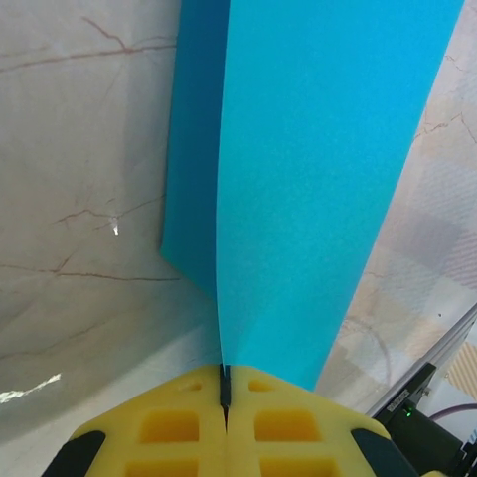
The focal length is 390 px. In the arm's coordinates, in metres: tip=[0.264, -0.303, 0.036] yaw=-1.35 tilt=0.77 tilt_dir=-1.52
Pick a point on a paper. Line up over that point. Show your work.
Paper: at (328, 179)
Spot straight below the gripper: (176, 343)
Error right in the image ≈ 0.051 m
Error up in the image ≈ 0.034 m
Image right, in the arm's axes = (cos(yaw), sin(yaw)) = (cos(-1.35), sin(-1.35)) = (0.219, -0.976)
Image up, in the arm's axes = (-sin(yaw), cos(yaw)) = (0.976, 0.219)
Move = error right · image right + error up · image up = 0.051 · (0.219, -0.976) + 0.034 · (0.976, 0.219) = (0.044, -0.042) m
New position = tip + move = (0.264, -0.303) + (0.044, -0.042) = (0.308, -0.345) m
Distance to move = √(0.044² + (-0.042)²) = 0.061 m
Lined up to begin with (within 0.02 m)? 0.061 ≥ 0.02, so no
